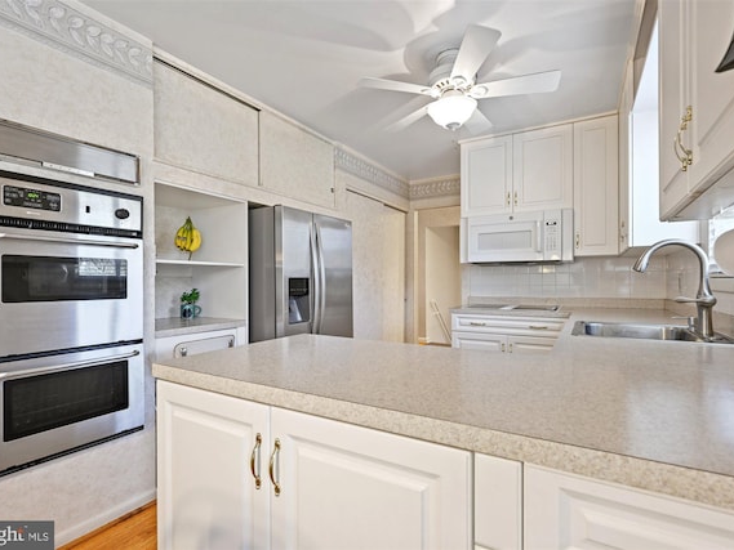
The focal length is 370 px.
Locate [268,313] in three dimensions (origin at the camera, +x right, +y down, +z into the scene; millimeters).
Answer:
(-697, 276, 2662)

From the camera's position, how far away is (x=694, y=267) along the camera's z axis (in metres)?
2.12

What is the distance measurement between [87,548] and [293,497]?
1548mm

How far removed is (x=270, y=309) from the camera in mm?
2661

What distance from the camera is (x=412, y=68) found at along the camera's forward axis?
2262 mm

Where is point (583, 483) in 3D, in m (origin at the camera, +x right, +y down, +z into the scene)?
(0.31, 0.30, 0.52)

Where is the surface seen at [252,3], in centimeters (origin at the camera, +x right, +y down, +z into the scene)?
(-54, -129, 176)

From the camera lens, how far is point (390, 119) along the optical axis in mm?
2968

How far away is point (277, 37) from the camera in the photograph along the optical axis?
201 centimetres

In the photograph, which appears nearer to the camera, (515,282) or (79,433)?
(79,433)

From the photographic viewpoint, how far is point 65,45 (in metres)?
1.70

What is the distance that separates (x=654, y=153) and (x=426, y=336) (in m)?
3.44

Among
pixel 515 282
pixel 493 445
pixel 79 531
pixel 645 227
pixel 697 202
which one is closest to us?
pixel 493 445

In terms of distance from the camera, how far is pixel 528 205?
313cm

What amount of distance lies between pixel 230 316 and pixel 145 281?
2.50 feet

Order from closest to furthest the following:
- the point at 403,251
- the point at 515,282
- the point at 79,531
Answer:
the point at 79,531
the point at 515,282
the point at 403,251

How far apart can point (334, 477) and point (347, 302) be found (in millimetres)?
2641

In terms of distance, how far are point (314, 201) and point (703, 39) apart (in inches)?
106

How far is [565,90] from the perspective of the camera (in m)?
2.49

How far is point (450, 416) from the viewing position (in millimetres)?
635

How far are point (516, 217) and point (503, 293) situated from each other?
2.69 ft

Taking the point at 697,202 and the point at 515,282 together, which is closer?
the point at 697,202

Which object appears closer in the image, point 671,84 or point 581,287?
point 671,84
